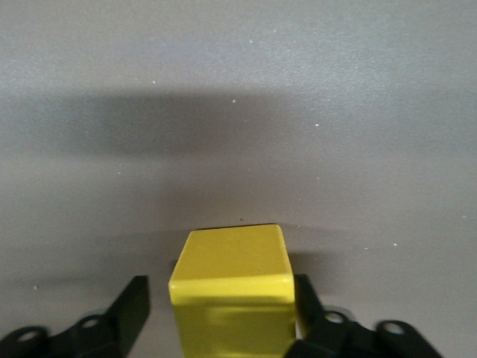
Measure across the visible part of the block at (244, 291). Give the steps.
True size ≈ 5.0 cm
Edges: (170, 294), (294, 290)
Size in the image = sqrt((294 - 170)^2 + (294 - 290)^2) = 124 px
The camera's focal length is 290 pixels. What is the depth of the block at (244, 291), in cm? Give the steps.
Distance = focal length * true size / size in the image = 290 * 5.0 / 124 = 11.7 cm
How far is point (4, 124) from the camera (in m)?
0.142
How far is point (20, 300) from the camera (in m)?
0.169
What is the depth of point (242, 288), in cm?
11.4
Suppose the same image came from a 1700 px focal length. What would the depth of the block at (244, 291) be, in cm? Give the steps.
Distance = focal length * true size / size in the image = 1700 * 5.0 / 124 = 68.5 cm
